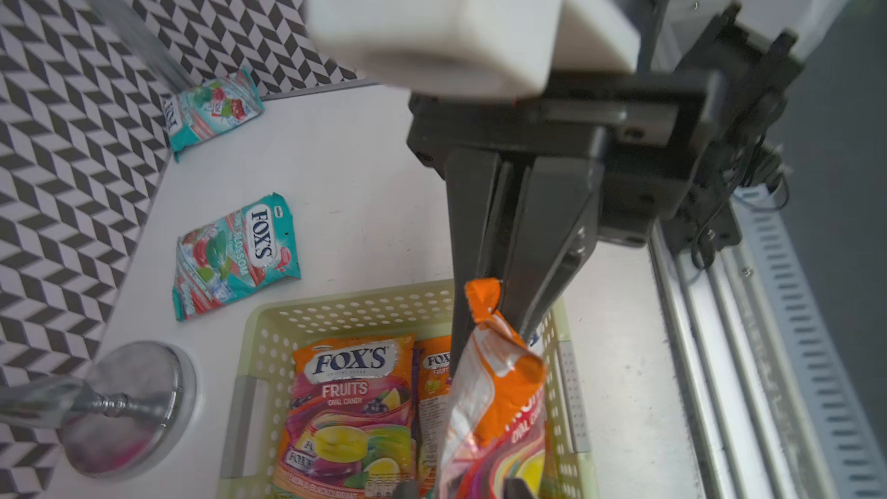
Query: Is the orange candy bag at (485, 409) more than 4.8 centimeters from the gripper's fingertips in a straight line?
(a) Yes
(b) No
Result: (b) No
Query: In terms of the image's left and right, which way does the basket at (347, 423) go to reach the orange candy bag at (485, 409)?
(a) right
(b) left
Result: (a) right
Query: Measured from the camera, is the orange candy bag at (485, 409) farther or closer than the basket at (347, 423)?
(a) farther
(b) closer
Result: (b) closer
